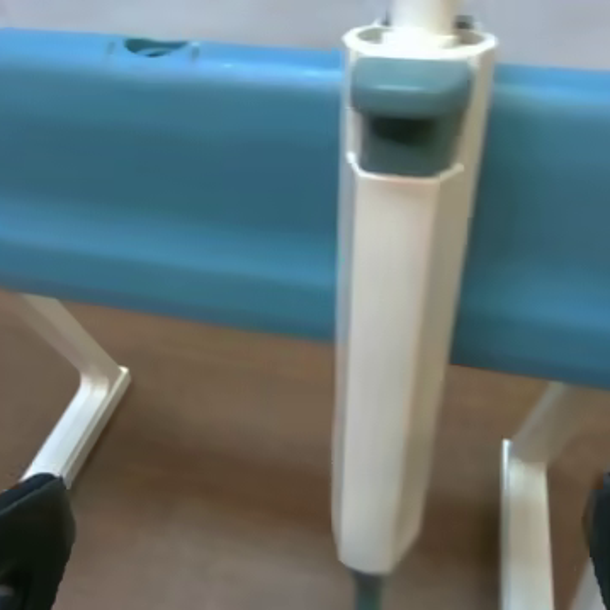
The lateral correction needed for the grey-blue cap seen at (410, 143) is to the right.
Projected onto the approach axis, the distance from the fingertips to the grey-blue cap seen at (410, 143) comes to 2.6 cm.
